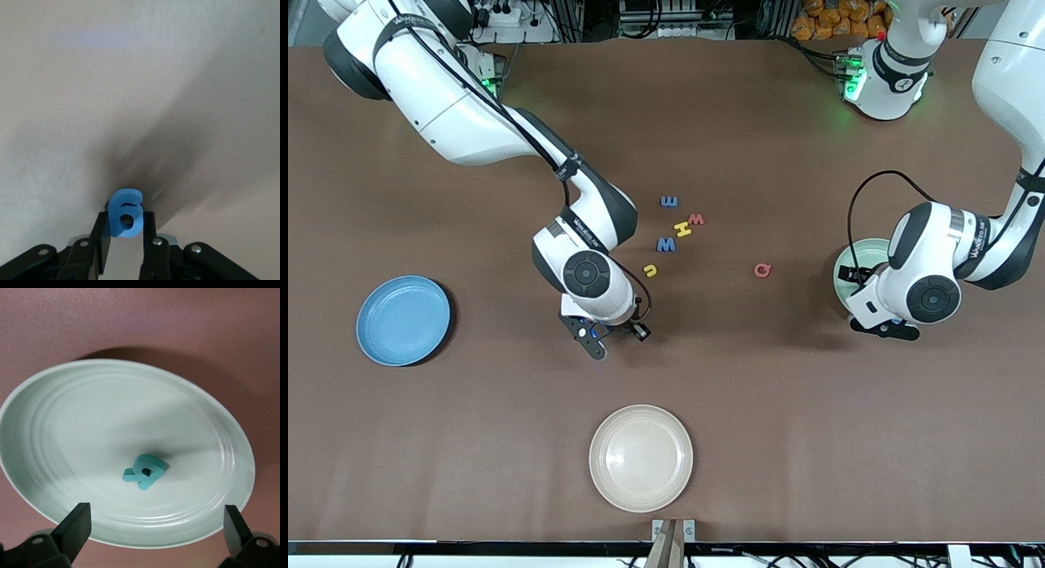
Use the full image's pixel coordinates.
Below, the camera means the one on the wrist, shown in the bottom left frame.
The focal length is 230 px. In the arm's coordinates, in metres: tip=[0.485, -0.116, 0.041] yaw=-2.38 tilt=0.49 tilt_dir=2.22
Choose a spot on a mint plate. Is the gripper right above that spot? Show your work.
Mint plate: at (53, 422)
Where the gripper would land: (162, 479)
Offset right in the picture ≈ -0.084 m
Offset up in the picture ≈ 0.051 m
Picture right, in the arm's axes = (cos(yaw), sin(yaw)) = (cos(-2.38), sin(-2.38)) = (-0.724, -0.690)
Picture up, in the arm's axes = (-sin(yaw), cos(yaw)) = (0.690, -0.724)
Move = offset right × picture right + offset up × picture up = -0.084 × (-0.724, -0.690) + 0.051 × (0.690, -0.724) = (0.096, 0.021) m
Target = tip + move = (0.485, -0.116) + (0.096, 0.021) = (0.581, -0.095) m
Length of the move = √(0.096² + 0.021²) = 0.098 m
Lined up (within 0.02 m)? 0.098 ≥ 0.02, so no
